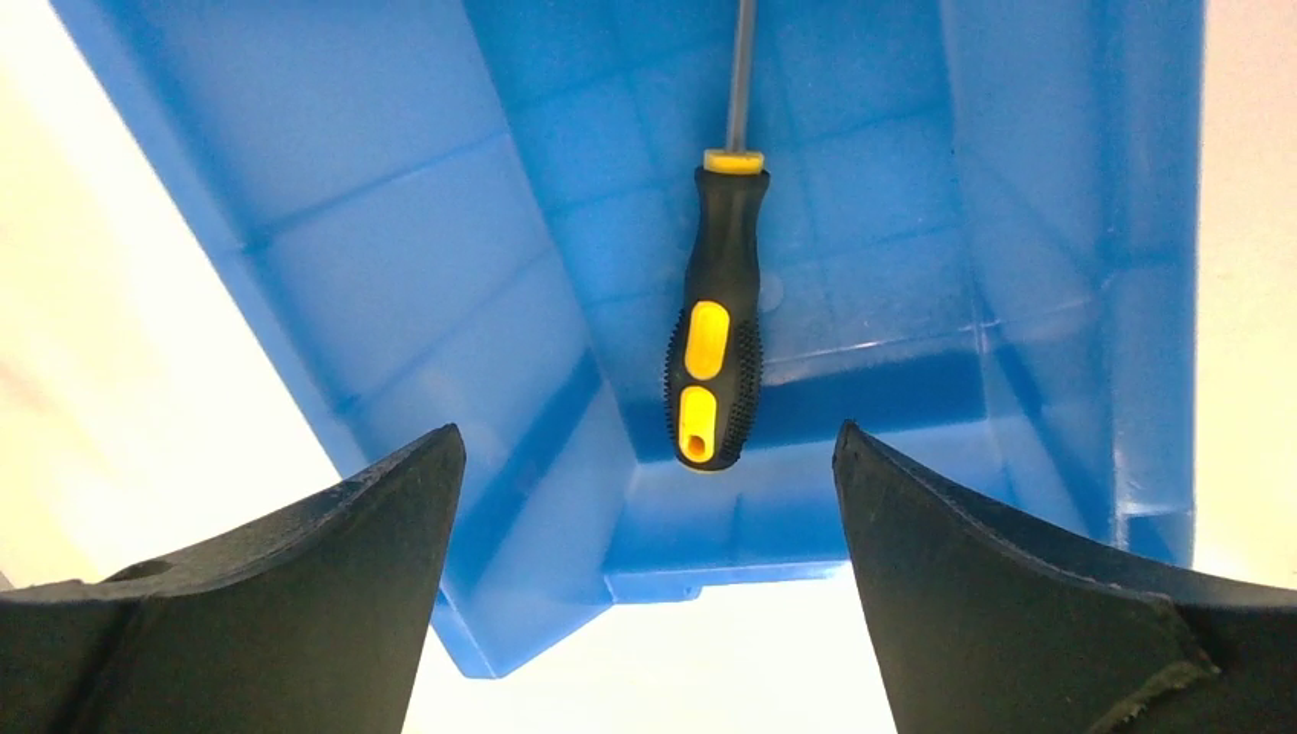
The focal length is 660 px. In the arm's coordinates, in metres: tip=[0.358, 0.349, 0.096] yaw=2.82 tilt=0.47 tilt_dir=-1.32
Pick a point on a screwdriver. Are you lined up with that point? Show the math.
Screwdriver: at (711, 344)
Going straight down, the gripper lands at: (697, 335)
Offset right in the image: about 0.004 m
Offset up in the image: about -0.003 m
Image right, in the arm's axes = (cos(yaw), sin(yaw)) = (cos(2.82), sin(2.82)) = (-0.949, 0.316)
Image up, in the arm's axes = (-sin(yaw), cos(yaw)) = (-0.316, -0.949)
Move = offset right * image right + offset up * image up = 0.004 * (-0.949, 0.316) + (-0.003) * (-0.316, -0.949) = (-0.003, 0.004) m
Goal = tip + move = (0.358, 0.349) + (-0.003, 0.004) = (0.355, 0.353) m
Length of the move = sqrt((-0.003)^2 + 0.004^2) = 0.005 m
Lined up (within 0.02 m)? 0.005 < 0.02, so yes
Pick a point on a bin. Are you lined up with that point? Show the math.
Bin: at (383, 230)
Going straight down, the gripper lands at: (697, 335)
Offset right in the image: about -0.065 m
Offset up in the image: about 0.042 m
Image right, in the arm's axes = (cos(yaw), sin(yaw)) = (cos(2.82), sin(2.82)) = (-0.949, 0.316)
Image up, in the arm's axes = (-sin(yaw), cos(yaw)) = (-0.316, -0.949)
Move = offset right * image right + offset up * image up = -0.065 * (-0.949, 0.316) + 0.042 * (-0.316, -0.949) = (0.048, -0.060) m
Goal = tip + move = (0.358, 0.349) + (0.048, -0.060) = (0.406, 0.289) m
Length of the move = sqrt(0.048^2 + (-0.060)^2) = 0.077 m
Lined up (within 0.02 m)? 0.077 >= 0.02, so no
